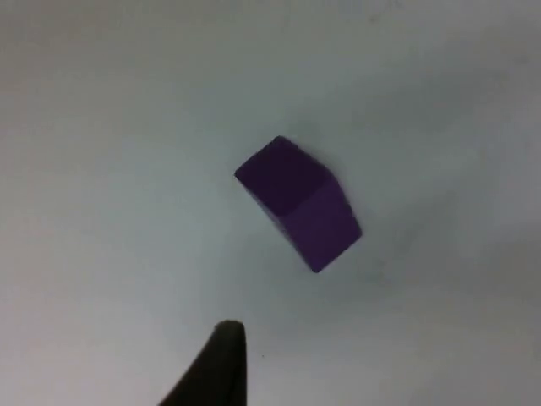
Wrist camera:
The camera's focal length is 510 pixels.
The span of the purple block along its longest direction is 6 centimetres.
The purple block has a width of 3 centimetres.
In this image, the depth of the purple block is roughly 22 centimetres.
